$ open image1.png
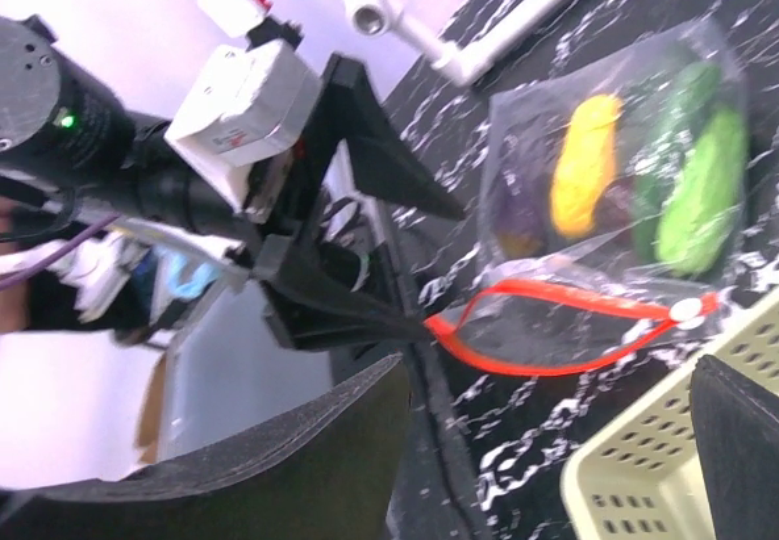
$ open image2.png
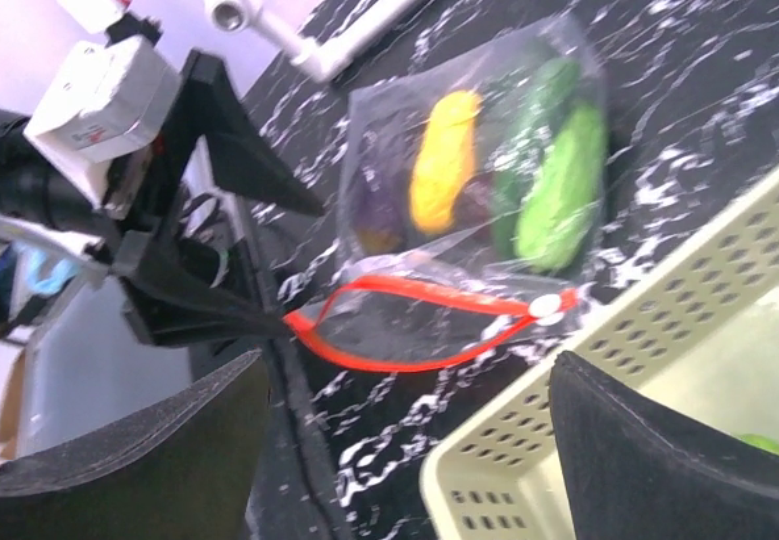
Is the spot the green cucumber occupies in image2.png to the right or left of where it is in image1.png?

Left

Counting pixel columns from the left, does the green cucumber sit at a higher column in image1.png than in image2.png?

Yes

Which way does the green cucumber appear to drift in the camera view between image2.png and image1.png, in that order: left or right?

Right

